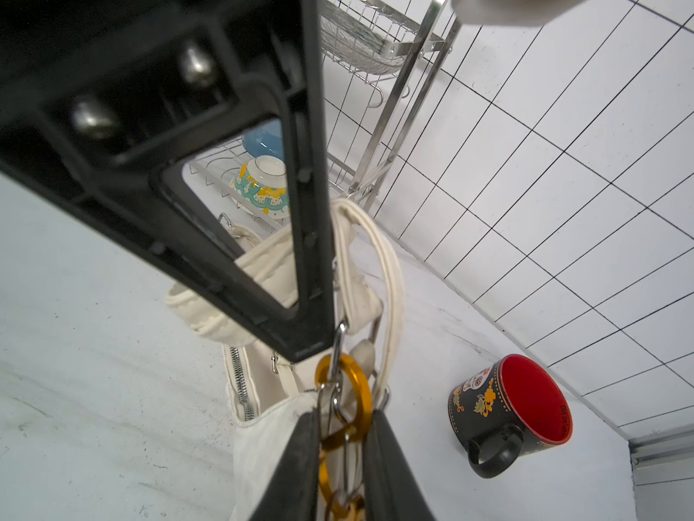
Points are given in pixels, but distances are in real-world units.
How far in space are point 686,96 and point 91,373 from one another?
2.469 ft

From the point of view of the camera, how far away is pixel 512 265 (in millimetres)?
562

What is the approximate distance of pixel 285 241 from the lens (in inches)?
3.29

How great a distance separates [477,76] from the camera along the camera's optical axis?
0.48 meters

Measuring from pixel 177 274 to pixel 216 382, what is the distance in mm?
326

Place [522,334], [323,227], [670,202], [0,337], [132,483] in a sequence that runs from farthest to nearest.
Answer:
[522,334]
[670,202]
[0,337]
[132,483]
[323,227]

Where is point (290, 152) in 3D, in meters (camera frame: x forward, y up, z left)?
(0.065, 0.023, 0.013)

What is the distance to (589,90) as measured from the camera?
411 millimetres

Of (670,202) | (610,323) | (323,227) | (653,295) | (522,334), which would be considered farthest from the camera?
(522,334)

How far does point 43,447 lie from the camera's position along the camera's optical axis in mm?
259

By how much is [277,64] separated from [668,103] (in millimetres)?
545

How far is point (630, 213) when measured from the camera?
435mm

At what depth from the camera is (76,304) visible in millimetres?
339

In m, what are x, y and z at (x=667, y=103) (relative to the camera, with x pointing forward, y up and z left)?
(0.374, 0.184, -0.404)

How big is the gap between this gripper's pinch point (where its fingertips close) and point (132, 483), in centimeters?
30.0

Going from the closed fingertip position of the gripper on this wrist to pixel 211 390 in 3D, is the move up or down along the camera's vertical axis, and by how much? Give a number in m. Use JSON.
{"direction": "down", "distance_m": 0.092}

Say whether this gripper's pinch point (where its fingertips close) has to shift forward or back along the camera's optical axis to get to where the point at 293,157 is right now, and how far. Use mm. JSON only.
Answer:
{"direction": "back", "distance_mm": 30}

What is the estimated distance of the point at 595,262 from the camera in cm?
48.2

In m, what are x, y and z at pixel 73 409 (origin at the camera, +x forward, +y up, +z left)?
(0.282, -0.137, 0.271)

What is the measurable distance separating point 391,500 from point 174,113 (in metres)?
0.09

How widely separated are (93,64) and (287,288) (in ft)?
0.19

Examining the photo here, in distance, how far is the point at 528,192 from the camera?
501 mm

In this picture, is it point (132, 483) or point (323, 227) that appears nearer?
point (323, 227)

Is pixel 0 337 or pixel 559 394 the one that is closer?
pixel 0 337

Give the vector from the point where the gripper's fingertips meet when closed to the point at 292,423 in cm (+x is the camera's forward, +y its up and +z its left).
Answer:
(2.2, -1.0, 2.1)

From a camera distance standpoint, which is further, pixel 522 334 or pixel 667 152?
pixel 522 334

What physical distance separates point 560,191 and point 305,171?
0.55 metres
